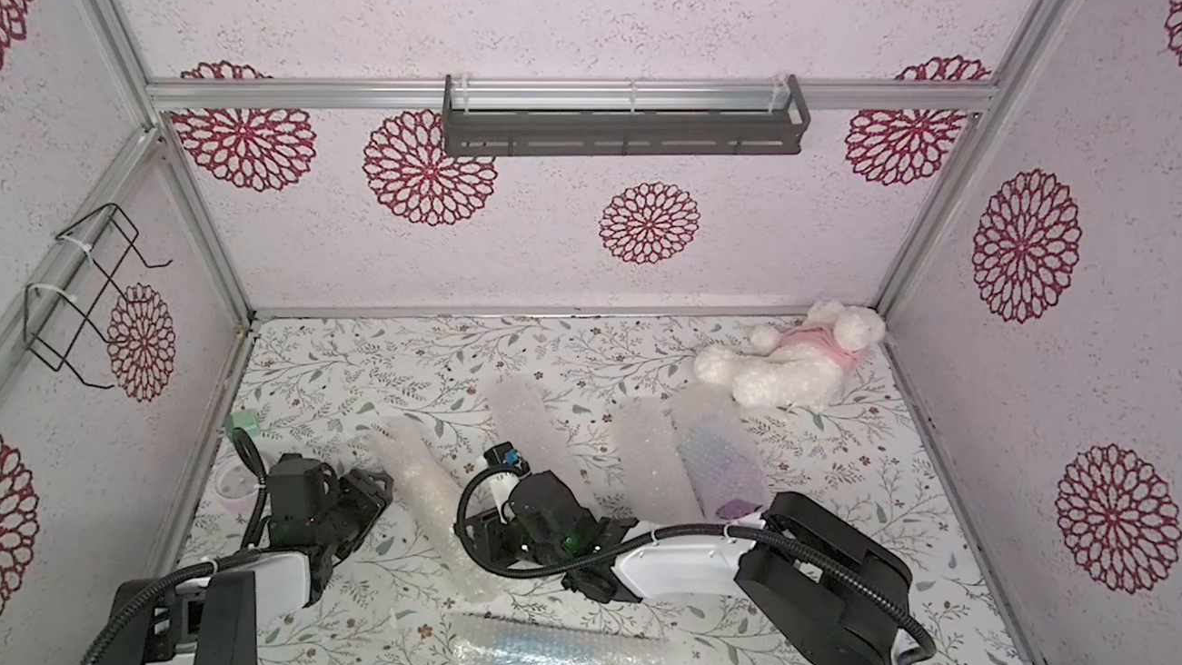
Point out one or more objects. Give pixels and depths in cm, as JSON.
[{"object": "bubble wrapped purple vase", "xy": [723, 461], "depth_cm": 93.0}, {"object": "white pink plush toy", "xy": [791, 369], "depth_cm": 101.0}]
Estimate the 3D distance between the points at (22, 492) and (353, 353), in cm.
52.6
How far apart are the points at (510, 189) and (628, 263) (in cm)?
26.0
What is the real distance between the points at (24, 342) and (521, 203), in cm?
70.2
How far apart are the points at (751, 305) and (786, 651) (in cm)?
64.4
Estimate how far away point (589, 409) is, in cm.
110.4
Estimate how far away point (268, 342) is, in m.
1.20
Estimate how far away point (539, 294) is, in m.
1.26
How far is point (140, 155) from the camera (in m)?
0.92
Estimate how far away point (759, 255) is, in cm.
119.5
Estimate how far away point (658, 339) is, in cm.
119.9
